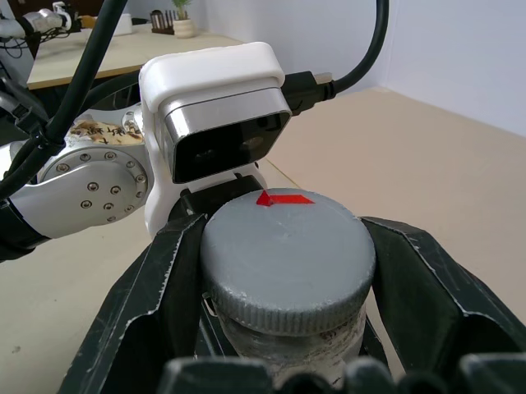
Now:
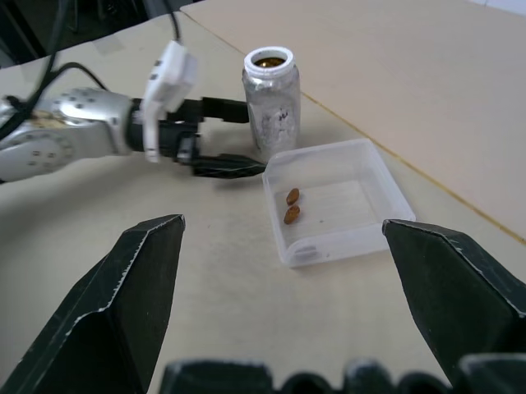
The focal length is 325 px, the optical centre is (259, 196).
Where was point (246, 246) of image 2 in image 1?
out of view
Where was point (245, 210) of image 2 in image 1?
out of view
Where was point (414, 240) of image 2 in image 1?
on the gripper
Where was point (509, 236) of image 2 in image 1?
out of view
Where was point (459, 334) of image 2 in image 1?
on the gripper
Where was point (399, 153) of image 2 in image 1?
out of view
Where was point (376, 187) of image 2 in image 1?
out of view
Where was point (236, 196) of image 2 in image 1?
out of view
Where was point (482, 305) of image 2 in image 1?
on the gripper
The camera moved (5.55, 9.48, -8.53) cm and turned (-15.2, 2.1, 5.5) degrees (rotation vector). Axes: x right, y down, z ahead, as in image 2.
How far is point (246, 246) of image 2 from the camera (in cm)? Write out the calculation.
Match in image 1: out of view, so can't triangulate
Estimated depth ≈ 28.7 cm
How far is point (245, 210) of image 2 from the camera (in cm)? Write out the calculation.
Match in image 1: out of view, so can't triangulate
Estimated depth ≈ 31.3 cm
